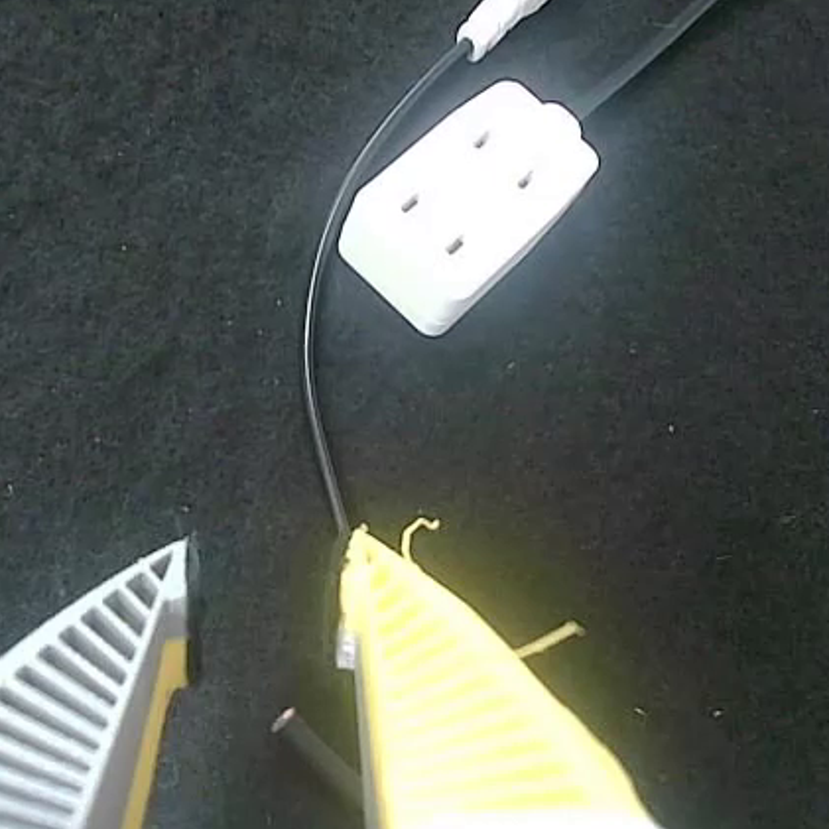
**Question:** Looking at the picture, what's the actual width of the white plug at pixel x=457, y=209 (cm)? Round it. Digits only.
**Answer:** 3

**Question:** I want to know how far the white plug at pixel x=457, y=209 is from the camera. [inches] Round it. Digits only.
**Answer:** 7

